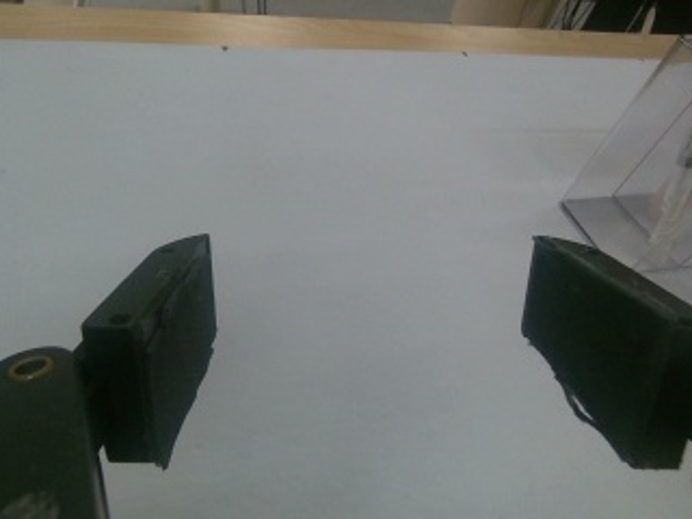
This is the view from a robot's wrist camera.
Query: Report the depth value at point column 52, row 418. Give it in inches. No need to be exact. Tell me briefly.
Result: Point column 52, row 418 has a depth from the camera of 2 inches.
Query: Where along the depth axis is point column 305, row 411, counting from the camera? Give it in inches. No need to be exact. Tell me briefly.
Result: Point column 305, row 411 lies at roughly 7 inches from the camera.
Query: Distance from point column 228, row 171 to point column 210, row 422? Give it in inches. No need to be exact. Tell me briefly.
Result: Point column 210, row 422 and point column 228, row 171 are 5 inches apart.
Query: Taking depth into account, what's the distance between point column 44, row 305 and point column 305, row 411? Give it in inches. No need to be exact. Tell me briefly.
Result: Taking depth into account, point column 44, row 305 and point column 305, row 411 are 4 inches apart.
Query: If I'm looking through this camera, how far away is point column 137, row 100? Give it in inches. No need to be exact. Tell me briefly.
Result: Point column 137, row 100 appears at a camera distance of 11 inches.
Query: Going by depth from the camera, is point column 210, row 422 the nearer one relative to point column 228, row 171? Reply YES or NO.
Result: YES.
